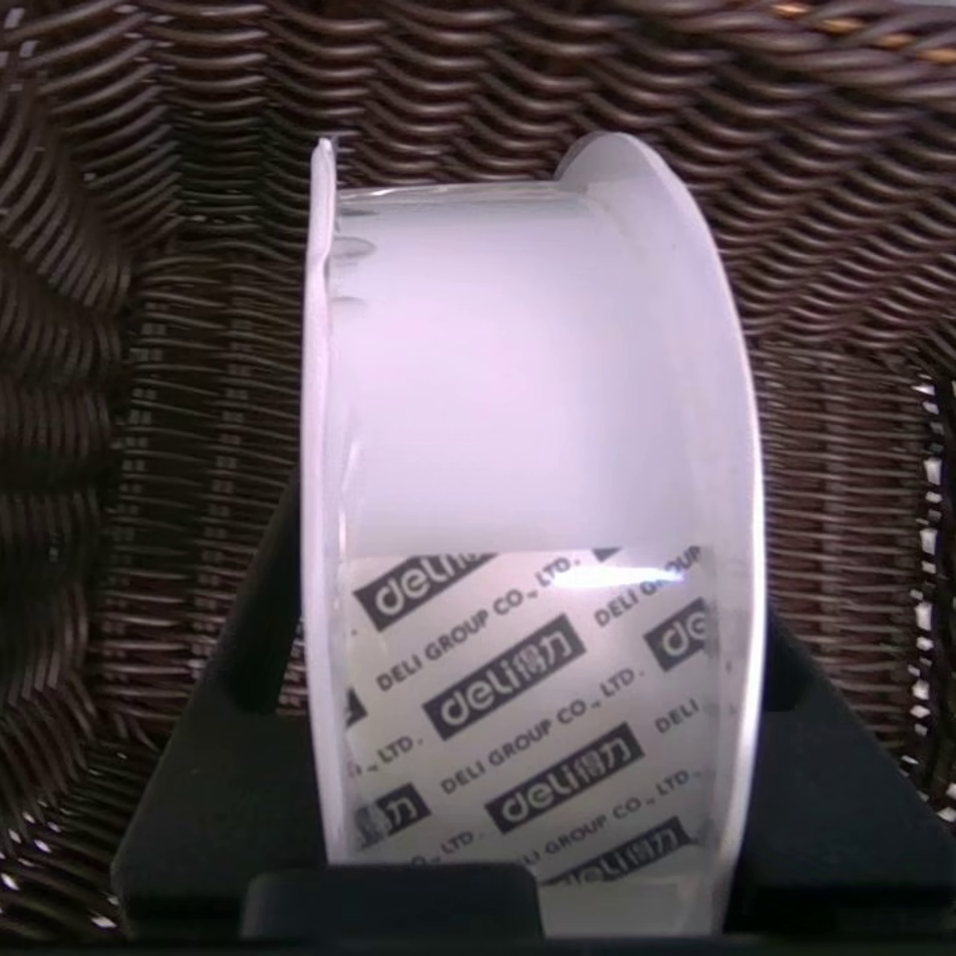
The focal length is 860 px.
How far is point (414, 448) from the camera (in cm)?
7.1
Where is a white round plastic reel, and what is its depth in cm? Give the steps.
Pixel: (533, 575)
Endpoints: (303, 534), (761, 534)
Size in pixels = 761 − 303 = 458 px
Physical size ≈ 3.7 cm
Distance = focal length × physical size ÷ size in pixels = 860 × 3.7 ÷ 458 = 6.9 cm
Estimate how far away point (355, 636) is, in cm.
7.0
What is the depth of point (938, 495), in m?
0.251
